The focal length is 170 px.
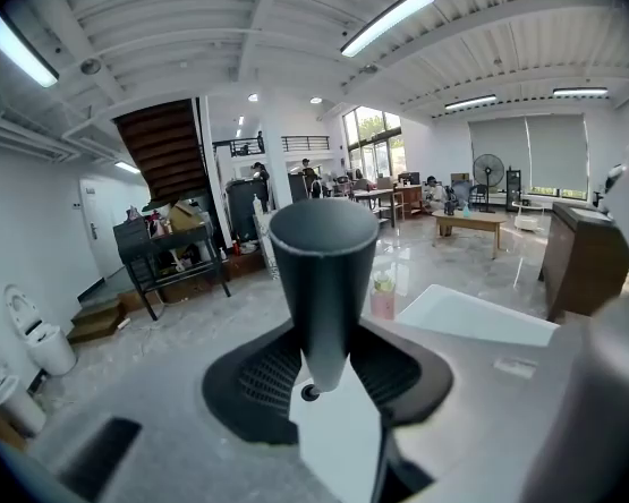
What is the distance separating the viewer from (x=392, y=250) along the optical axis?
2.319 meters

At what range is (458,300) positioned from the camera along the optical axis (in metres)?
0.492

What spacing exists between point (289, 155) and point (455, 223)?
19.987 ft

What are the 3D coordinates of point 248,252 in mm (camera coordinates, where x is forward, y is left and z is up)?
(2299, 913, -16)

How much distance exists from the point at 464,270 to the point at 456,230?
1484mm

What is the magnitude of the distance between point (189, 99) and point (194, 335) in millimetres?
3101

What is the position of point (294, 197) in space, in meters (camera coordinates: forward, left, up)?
(2.686, 0.336, 0.877)

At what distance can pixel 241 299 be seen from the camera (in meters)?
1.774

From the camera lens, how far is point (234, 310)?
62.98 inches

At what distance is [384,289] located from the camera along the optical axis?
352 mm

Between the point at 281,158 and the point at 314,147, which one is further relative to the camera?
the point at 314,147

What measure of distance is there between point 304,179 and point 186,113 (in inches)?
89.13

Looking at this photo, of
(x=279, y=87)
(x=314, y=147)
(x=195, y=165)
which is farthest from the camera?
(x=314, y=147)

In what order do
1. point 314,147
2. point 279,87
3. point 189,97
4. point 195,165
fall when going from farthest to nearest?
point 314,147
point 195,165
point 279,87
point 189,97

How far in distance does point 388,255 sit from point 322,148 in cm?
580.1

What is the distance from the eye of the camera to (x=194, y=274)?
1715 mm

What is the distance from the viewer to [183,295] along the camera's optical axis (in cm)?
189.1

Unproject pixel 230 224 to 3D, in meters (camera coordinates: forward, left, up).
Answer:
(2.445, 1.284, 0.392)

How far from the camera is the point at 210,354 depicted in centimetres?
109.1

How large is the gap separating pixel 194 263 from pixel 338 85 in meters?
3.835

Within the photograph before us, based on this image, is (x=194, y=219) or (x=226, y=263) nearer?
(x=194, y=219)

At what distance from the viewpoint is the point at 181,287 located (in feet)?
6.189

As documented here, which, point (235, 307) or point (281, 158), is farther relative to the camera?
point (281, 158)
